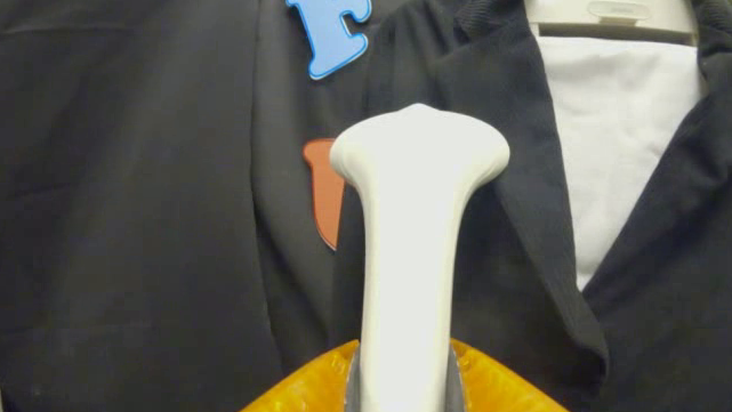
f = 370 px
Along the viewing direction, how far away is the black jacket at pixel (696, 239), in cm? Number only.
15.4

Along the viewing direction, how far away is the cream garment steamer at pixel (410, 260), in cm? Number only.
12.8

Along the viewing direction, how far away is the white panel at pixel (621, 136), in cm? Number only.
18.6

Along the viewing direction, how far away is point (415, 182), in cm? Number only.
14.2

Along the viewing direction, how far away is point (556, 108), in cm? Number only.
21.1

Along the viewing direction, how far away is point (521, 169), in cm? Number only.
20.4

